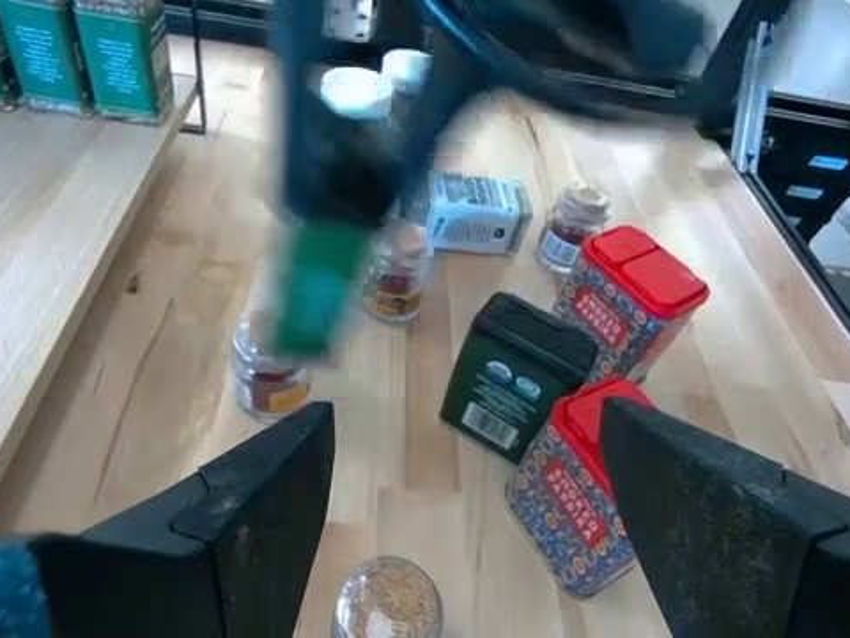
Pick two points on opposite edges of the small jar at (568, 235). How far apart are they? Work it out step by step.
Real size ≈ 6.5 cm
Endpoints: (550, 269), (594, 188)
Size in the image = √((594 - 550)² + (269 - 188)²) = 92 px
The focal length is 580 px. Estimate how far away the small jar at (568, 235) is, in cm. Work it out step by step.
Distance from the camera = focal length × real size / size in the image = 580 × 6.5 / 92 = 41.0 cm
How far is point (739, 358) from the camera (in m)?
0.403
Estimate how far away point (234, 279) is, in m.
0.374
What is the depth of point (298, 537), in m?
0.084
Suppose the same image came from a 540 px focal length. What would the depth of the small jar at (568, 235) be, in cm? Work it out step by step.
Distance from the camera = focal length × real size / size in the image = 540 × 6.5 / 92 = 38.2 cm
